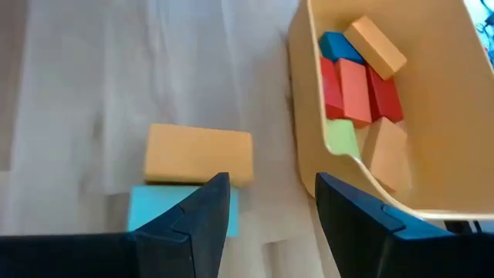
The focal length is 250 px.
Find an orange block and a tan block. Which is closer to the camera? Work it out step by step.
Orange block: at (350, 70), depth ≈ 22.7 cm
Tan block: at (193, 153), depth ≈ 14.0 cm
Comparison: 14.0 < 22.7
Answer: tan block
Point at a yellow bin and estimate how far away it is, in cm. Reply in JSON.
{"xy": [444, 78], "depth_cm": 21.3}
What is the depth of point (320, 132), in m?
0.153
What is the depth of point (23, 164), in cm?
13.5
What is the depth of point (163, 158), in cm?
13.3
